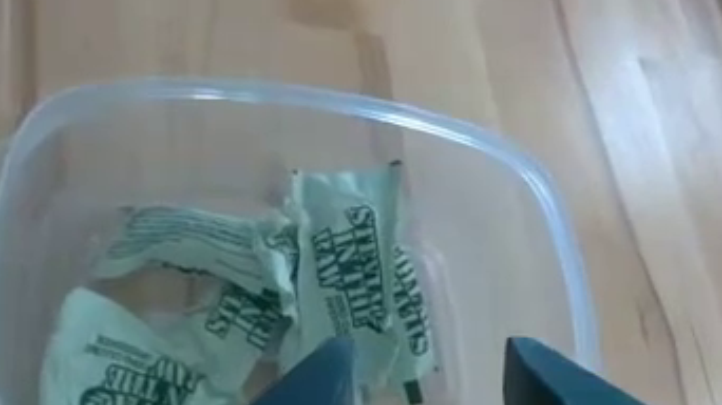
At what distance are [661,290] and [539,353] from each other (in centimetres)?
18.2

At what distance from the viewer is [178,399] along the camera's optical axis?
16.6cm

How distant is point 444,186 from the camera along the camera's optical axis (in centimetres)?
24.0

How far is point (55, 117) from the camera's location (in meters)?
0.150

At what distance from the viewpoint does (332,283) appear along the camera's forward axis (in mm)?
171

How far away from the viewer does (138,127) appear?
0.205 m

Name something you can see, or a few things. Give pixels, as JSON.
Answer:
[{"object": "clear container", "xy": [271, 283]}]

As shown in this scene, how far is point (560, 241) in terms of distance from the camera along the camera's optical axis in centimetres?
19.4

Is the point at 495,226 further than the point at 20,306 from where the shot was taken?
Yes

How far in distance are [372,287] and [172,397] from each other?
5.6 cm

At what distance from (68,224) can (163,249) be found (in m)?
0.029

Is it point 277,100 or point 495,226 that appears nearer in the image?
point 277,100

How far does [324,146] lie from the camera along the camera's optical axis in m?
0.228

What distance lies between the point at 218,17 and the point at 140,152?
0.193 ft

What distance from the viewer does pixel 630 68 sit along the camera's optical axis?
12.23 inches

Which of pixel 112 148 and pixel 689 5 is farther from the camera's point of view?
pixel 689 5

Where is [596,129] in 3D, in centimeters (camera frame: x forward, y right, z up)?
(28.4, 9.7, 3.0)

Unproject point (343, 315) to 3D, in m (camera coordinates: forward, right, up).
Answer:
(0.173, -0.004, -0.029)
